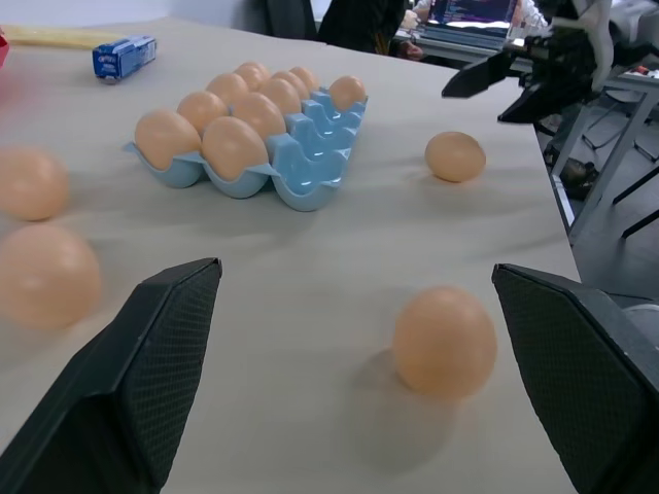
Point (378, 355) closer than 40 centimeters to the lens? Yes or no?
yes
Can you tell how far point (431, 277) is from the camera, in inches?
Maybe 8.5 inches.
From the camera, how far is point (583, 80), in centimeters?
31.4 centimeters from the camera.
